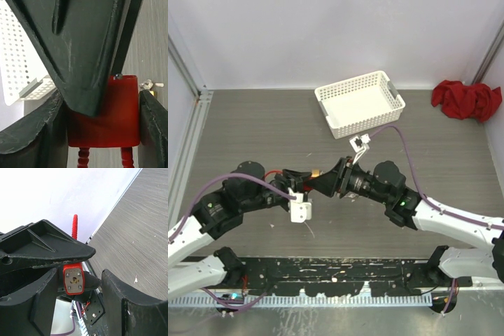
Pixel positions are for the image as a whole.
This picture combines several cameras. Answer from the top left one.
Report the point-to-point distance between the spot at 124,127 and the spot at 106,165. Measure in centimeters. about 38.0 cm
What depth would a depth sensor at the camera report for the spot at 124,127? Measure in centimeters. about 12.3 cm
The spot at 39,88 is how far from the camera? Measure in centimeters. about 56.4 cm
Tell me the distance from the camera to the spot at 14,146. Measure in centimeters. about 7.3 cm
whether the spot at 106,165 is farther from the viewer than the spot at 89,125 yes
Say the depth of the spot at 113,86. Measure in centimeters. about 11.9 cm
